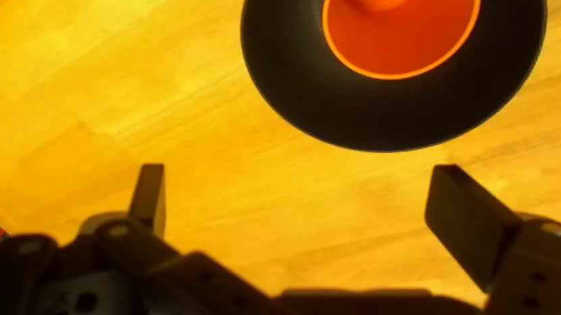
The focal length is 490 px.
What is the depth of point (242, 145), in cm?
47.9
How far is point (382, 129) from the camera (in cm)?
36.3
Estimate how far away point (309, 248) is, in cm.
54.2
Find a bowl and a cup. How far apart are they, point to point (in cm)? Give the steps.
Bowl: at (380, 118), depth ≈ 36.8 cm
Cup: at (401, 14), depth ≈ 33.5 cm
Gap in the image plane ≈ 7.0 cm
Depth gap = 36.8 - 33.5 = 3.3 cm
Distance = √(gap in the image plane² + depth gap²) = √(7.0² + 3.3²) = 7.7 cm
